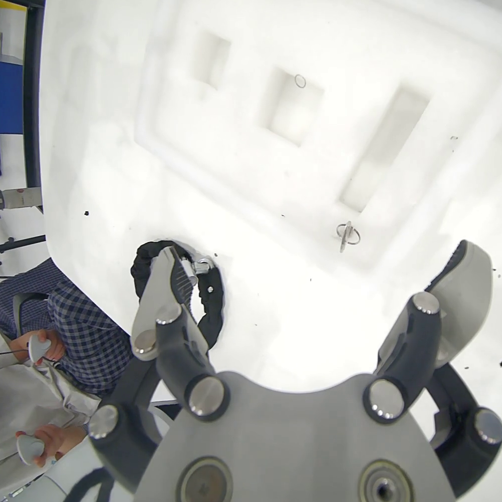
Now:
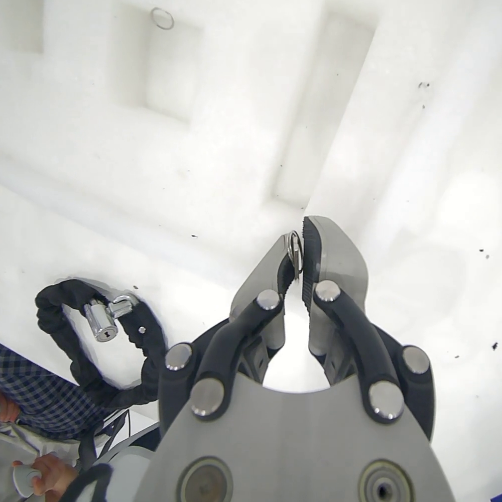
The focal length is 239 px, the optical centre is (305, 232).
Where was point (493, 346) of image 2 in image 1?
[501, 363]
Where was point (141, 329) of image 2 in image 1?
[209, 288]
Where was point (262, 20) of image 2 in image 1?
[359, 91]
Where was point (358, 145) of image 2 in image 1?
[405, 172]
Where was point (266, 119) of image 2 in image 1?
[348, 148]
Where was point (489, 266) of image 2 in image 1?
[499, 285]
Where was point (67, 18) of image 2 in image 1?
[238, 67]
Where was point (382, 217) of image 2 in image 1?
[415, 222]
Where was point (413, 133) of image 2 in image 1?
[442, 169]
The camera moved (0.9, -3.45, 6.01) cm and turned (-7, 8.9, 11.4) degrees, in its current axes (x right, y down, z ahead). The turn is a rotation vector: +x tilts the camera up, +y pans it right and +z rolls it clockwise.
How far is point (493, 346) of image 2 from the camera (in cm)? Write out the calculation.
Match in image 1: (501, 363)
Lens distortion: too large to triangulate
Depth by eye ~ 18.5 cm
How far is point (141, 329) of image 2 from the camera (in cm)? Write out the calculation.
Match in image 1: (209, 288)
Lens distortion: small
Without the rotation = (209, 288) rotated by (7, -8.9, -11.4) degrees = (177, 283)
Shift in y = 283 - 329 = -46 px
Pixels from centre = 283 - 232 = 51 px
Depth = (focal length * move down - pixels from centre * move ahead) / shift = (239 * (-3.45) - 51 * 6.01) / (-46) = (-824.55 - 306.51) / (-46) = -1131.06 / (-46) = 24.6 cm
